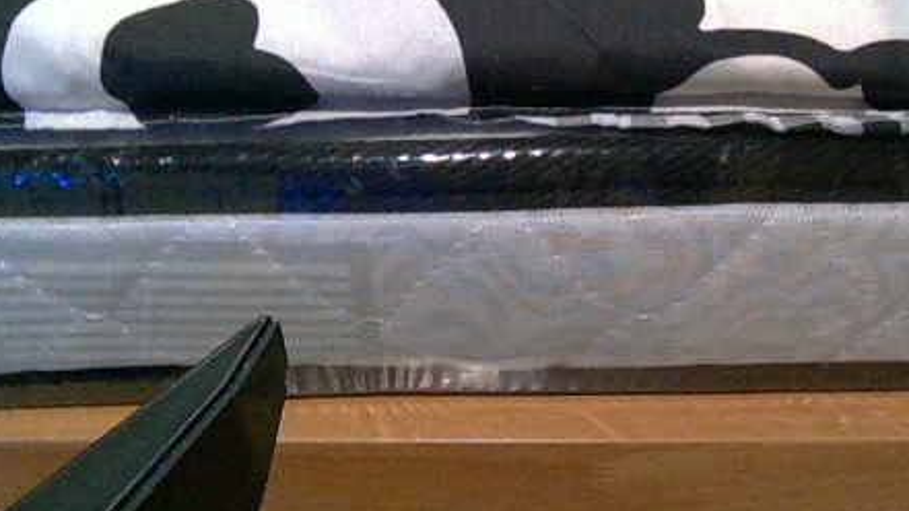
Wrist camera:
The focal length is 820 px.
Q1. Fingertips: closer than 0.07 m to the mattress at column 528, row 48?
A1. no

